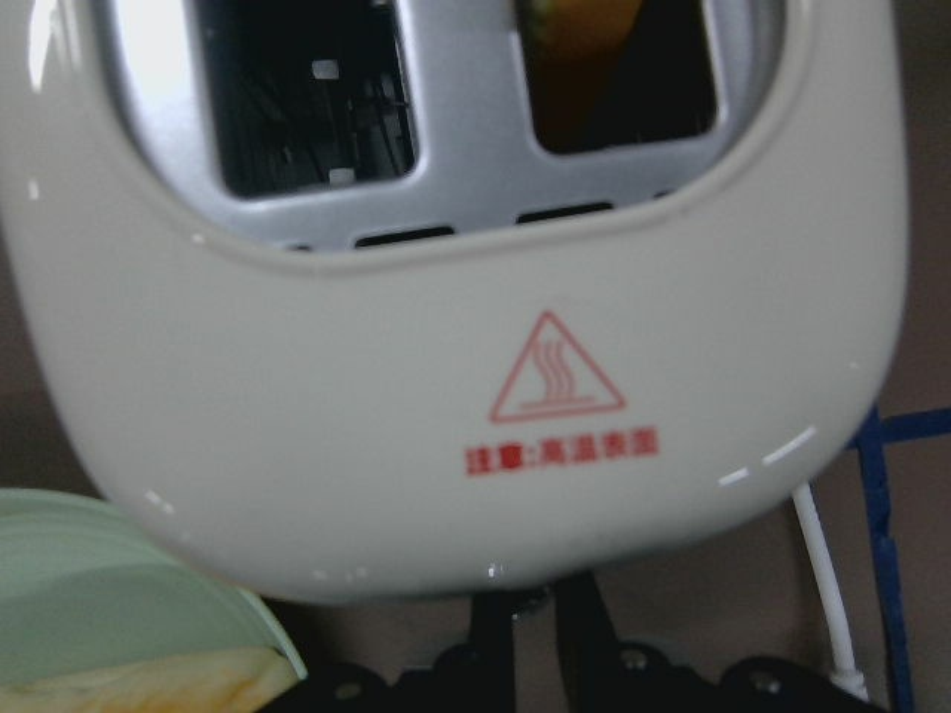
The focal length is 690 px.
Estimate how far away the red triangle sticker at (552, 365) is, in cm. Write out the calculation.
True size ≈ 1.4 cm
Edge pixels: (547, 312), (558, 417)
Apparent size = √((558 − 547)² + (417 − 312)²) = 106 px
Depth = focal length × true size ÷ apparent size = 690 × 1.4 ÷ 106 = 9.1 cm
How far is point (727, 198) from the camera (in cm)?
9.3
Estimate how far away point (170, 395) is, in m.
0.088
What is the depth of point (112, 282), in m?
0.087
